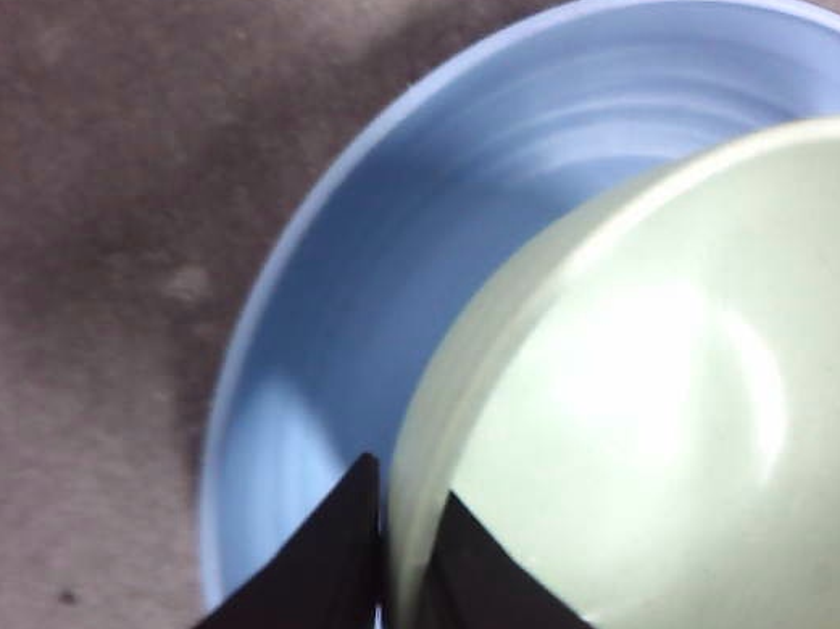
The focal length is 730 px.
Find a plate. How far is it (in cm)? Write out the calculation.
Pixel: (397, 268)
Edge pixels: (208, 421), (795, 0)
Size in the image = √((795 − 208)² + (421 − 0)²) = 722 px
True size ≈ 14.3 cm
Distance from the camera = focal length × true size ÷ size in the image = 730 × 14.3 ÷ 722 = 14.5 cm
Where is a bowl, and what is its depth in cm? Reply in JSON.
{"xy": [671, 428], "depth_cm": 15.4}
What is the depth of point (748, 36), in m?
0.15
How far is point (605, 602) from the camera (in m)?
0.15
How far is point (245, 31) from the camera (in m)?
0.15
